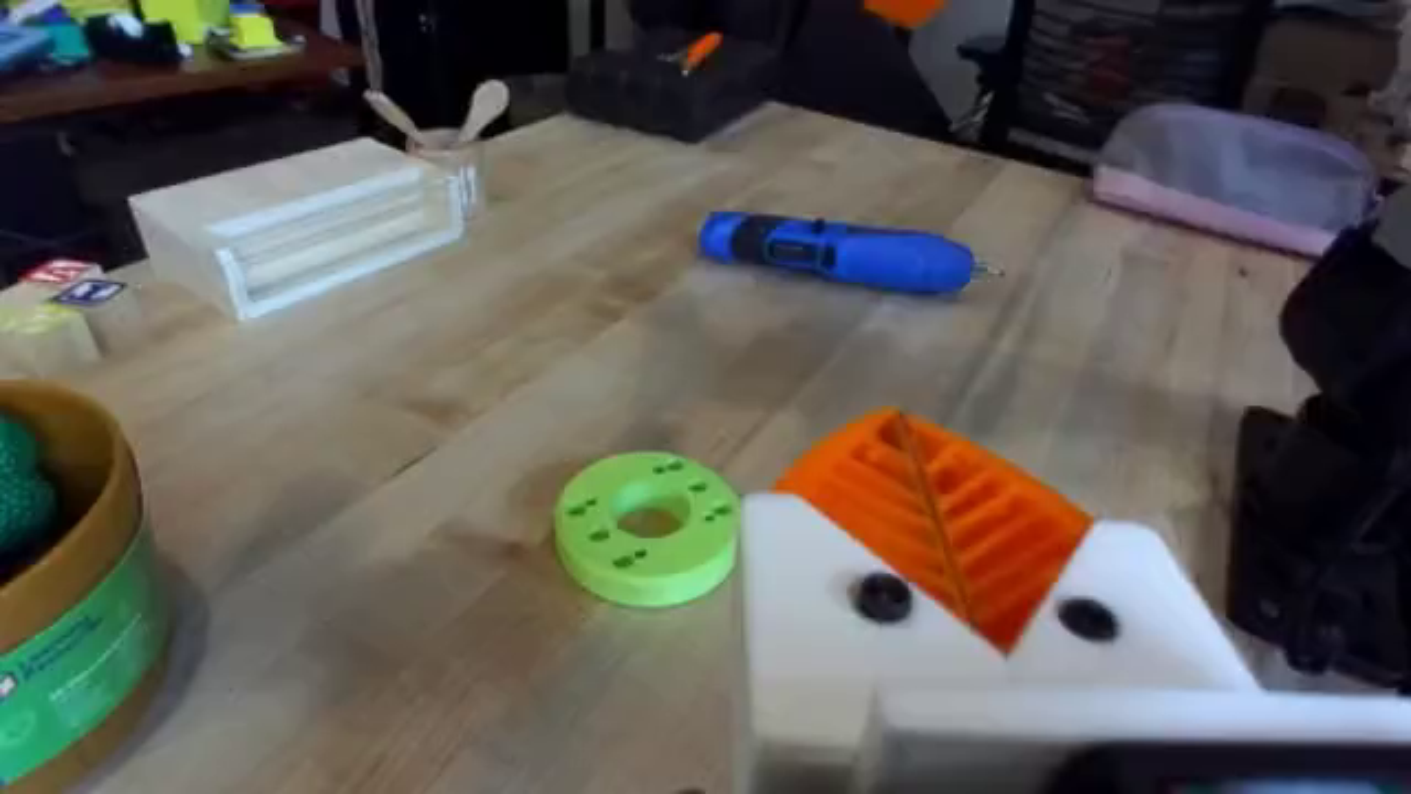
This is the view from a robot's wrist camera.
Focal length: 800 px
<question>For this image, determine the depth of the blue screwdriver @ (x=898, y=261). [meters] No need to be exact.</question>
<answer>0.60 m or so.</answer>
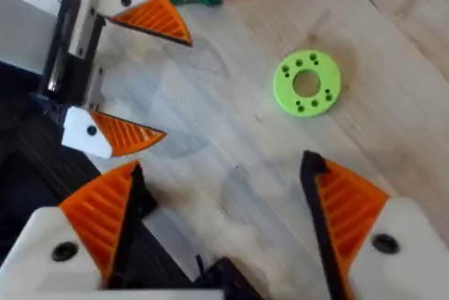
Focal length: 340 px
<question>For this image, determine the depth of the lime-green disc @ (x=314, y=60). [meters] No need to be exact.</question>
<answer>0.46 m or so.</answer>
